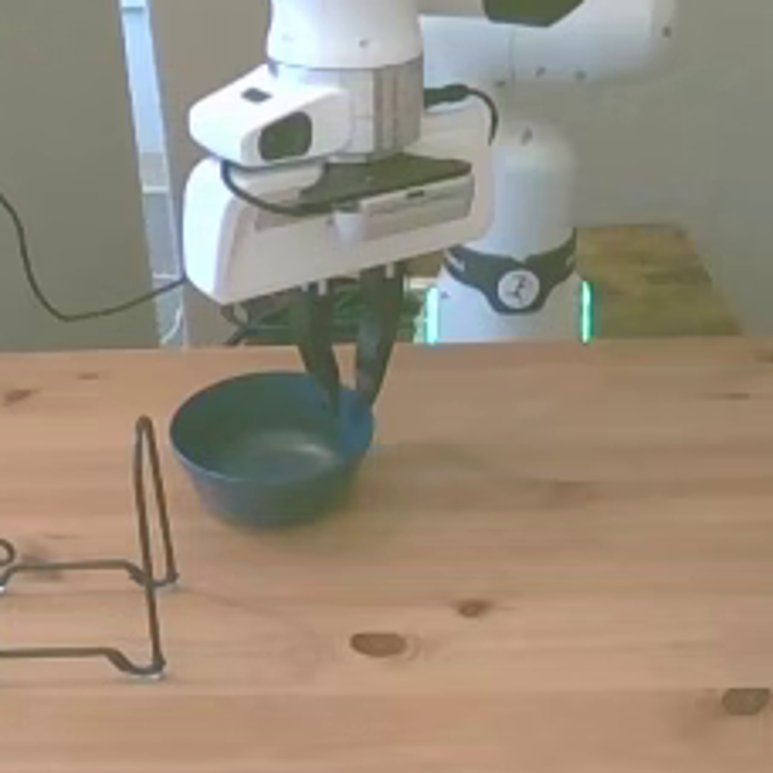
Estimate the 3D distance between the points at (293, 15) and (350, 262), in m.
0.148
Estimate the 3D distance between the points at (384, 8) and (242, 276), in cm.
16.1
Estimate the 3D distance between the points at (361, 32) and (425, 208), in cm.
13.0
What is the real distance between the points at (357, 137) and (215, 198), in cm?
8.3
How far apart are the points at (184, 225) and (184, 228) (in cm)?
0.2
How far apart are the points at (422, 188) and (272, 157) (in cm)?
11.9
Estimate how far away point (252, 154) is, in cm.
69.5
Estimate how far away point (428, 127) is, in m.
0.774
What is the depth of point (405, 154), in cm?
76.4
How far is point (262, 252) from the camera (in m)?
0.742
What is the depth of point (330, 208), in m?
0.757
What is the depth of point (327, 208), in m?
0.755
